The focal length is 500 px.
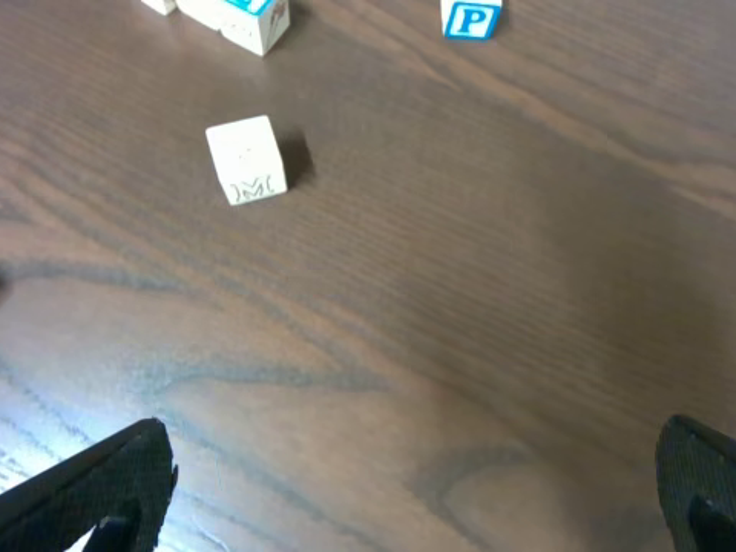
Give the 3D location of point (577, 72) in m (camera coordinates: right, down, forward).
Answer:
(0.135, -0.131, 0.309)

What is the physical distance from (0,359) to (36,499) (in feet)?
0.68

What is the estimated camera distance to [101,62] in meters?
0.28

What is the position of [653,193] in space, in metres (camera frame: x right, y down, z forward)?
(0.173, -0.050, 0.287)

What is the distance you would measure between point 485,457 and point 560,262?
0.370ft

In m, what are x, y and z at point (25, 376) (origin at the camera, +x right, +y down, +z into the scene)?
(-0.154, 0.045, 0.236)

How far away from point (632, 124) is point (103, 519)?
331 millimetres

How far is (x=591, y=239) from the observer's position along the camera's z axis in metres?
0.28

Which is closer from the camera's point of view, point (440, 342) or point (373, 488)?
point (373, 488)

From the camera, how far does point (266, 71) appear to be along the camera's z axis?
291mm

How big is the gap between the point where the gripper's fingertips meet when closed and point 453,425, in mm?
155

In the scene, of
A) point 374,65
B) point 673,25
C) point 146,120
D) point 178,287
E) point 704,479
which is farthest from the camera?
point 673,25

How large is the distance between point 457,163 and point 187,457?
0.20 m

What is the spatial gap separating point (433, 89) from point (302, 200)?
0.348 feet

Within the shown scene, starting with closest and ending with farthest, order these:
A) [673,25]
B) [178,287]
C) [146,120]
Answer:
1. [178,287]
2. [146,120]
3. [673,25]

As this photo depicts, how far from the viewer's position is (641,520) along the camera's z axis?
23.4 cm

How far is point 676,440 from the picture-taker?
0.08 m

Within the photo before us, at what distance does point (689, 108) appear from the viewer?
308mm

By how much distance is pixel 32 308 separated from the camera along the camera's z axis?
0.24m

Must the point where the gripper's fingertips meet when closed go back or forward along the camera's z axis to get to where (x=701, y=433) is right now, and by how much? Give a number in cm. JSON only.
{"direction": "back", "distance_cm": 1.7}

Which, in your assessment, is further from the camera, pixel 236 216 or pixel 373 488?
pixel 236 216

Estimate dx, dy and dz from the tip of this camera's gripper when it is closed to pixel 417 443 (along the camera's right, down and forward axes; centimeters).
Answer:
(1.7, 4.6, 14.3)

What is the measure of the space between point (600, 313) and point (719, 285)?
80mm

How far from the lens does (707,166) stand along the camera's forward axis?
29.6 centimetres

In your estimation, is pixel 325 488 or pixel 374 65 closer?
pixel 325 488

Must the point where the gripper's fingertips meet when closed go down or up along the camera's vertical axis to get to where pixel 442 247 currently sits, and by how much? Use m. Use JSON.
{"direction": "up", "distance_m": 0.050}

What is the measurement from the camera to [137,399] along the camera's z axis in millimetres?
236
